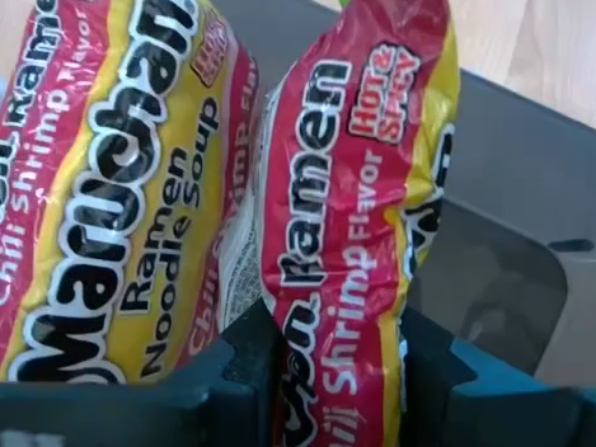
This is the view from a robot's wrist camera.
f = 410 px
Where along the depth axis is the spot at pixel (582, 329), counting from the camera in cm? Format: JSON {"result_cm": 19.2}
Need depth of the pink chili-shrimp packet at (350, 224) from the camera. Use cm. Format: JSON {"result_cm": 7.4}
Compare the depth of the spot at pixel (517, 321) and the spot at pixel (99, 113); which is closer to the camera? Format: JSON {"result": "spot at pixel (99, 113)"}
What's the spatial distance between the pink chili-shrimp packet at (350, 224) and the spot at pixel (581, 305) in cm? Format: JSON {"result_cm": 17.4}
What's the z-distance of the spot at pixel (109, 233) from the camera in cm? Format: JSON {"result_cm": 8.8}
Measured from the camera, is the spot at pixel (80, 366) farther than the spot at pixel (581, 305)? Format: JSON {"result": false}
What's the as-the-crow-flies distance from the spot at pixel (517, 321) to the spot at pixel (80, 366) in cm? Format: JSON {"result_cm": 18.2}
